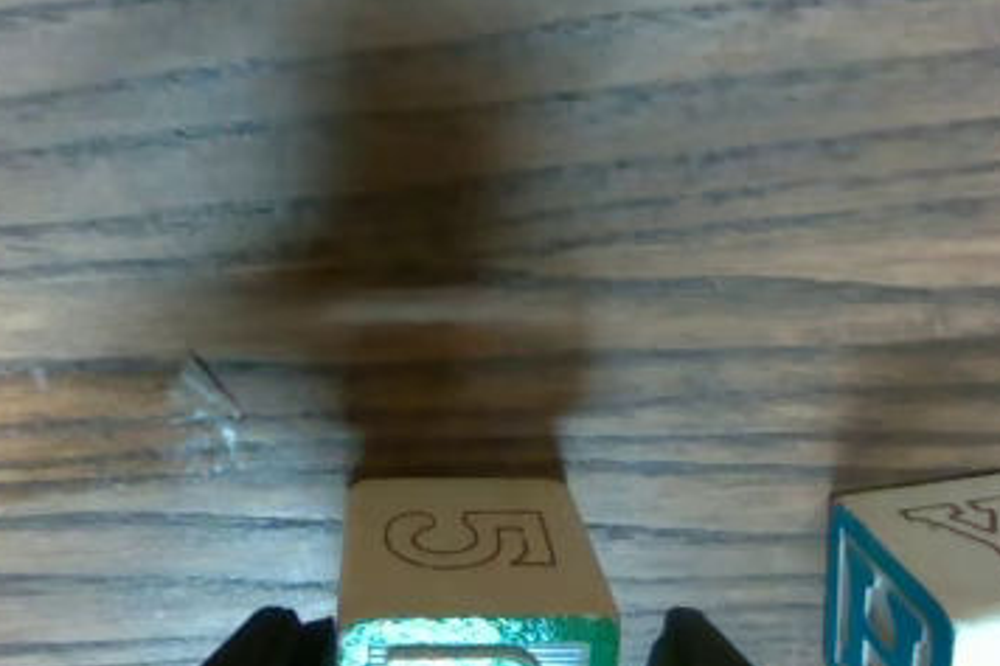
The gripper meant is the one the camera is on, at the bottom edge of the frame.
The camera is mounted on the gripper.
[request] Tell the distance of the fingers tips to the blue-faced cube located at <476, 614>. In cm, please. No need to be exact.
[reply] 1 cm.
